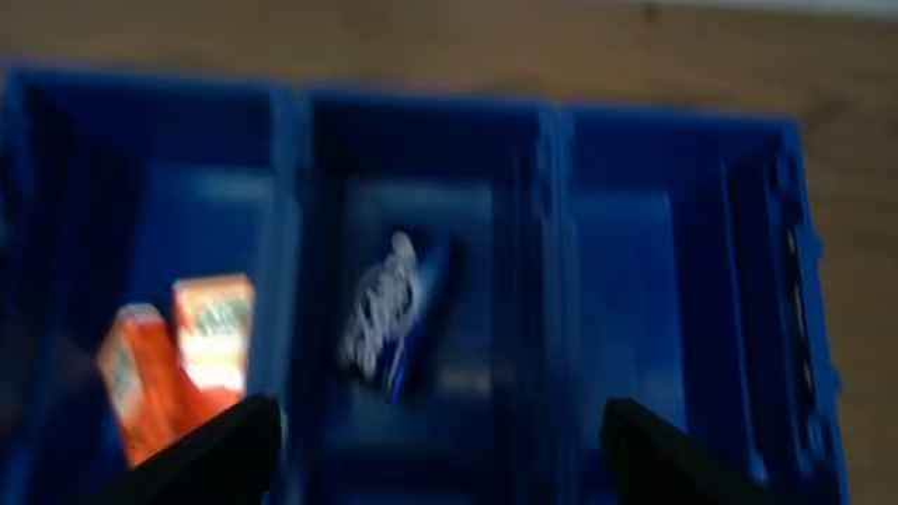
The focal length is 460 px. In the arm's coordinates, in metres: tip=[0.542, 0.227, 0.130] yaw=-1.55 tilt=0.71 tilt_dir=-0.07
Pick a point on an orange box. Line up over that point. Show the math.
Orange box: pixel (213, 299)
Where the gripper would land: (427, 374)
Gap right in the image ≈ -0.094 m
Gap up in the image ≈ 0.030 m
Image right, in the arm's axes = (cos(yaw), sin(yaw)) = (cos(-1.55), sin(-1.55)) = (0.021, -1.000)
Image up, in the arm's axes = (-sin(yaw), cos(yaw)) = (1.000, 0.021)
Move = gap right × image right + gap up × image up = -0.094 × (0.021, -1.000) + 0.030 × (1.000, 0.021) = (0.028, 0.095) m
New position = tip + move = (0.542, 0.227) + (0.028, 0.095) = (0.570, 0.322) m
Distance to move = √(0.028² + 0.095²) = 0.099 m
Already lined up (within 0.02 m)? 0.099 ≥ 0.02, so no
